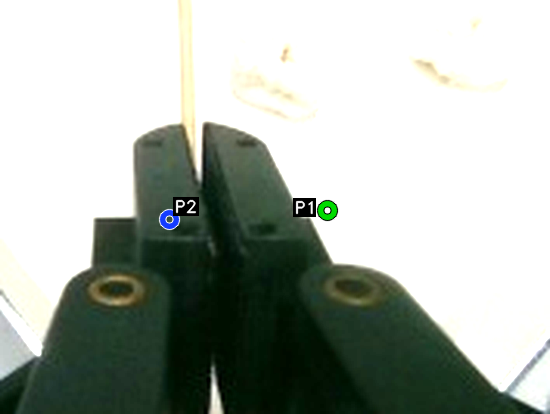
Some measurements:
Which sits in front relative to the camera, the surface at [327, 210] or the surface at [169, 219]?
The surface at [169, 219]
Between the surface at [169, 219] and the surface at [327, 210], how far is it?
Approx. 2.6 inches
